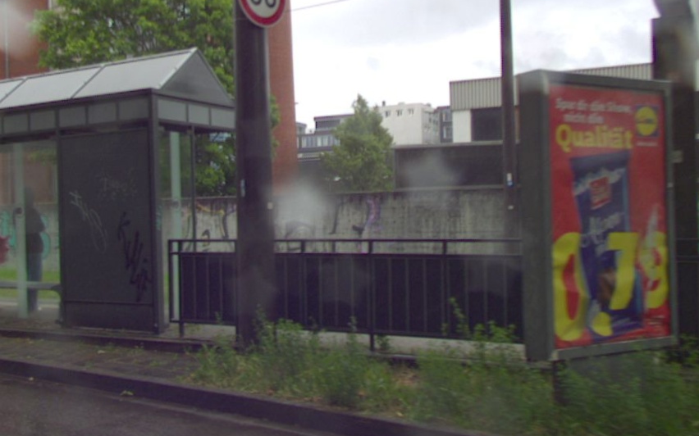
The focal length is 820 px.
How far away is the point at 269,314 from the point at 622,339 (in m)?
2.88

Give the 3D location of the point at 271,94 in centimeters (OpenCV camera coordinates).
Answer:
(-72, -108, 734)

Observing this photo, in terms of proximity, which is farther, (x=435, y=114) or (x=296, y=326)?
(x=435, y=114)

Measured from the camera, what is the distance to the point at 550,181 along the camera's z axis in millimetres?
16385

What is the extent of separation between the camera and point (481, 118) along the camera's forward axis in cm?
2331

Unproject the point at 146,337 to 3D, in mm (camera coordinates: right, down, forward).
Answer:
(-2148, 1220, 8435)

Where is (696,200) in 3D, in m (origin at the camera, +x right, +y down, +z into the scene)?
(2.57, -0.13, 6.52)

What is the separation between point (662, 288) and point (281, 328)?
284 centimetres

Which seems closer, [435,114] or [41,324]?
[41,324]

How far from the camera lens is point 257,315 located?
7.32 metres

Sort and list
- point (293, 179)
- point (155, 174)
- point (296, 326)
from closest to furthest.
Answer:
point (296, 326) → point (155, 174) → point (293, 179)

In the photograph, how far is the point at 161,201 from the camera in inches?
338

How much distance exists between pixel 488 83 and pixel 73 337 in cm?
1674

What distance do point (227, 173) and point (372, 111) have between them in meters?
24.7

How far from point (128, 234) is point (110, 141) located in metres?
1.03

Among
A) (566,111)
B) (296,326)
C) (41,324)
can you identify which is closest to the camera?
(296,326)

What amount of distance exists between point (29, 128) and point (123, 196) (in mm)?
1638

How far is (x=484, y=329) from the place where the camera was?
603 cm

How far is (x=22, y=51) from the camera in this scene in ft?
118

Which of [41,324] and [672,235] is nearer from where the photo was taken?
[672,235]

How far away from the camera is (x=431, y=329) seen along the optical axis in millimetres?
7297

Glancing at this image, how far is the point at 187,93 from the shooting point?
901 centimetres

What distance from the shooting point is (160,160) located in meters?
8.62
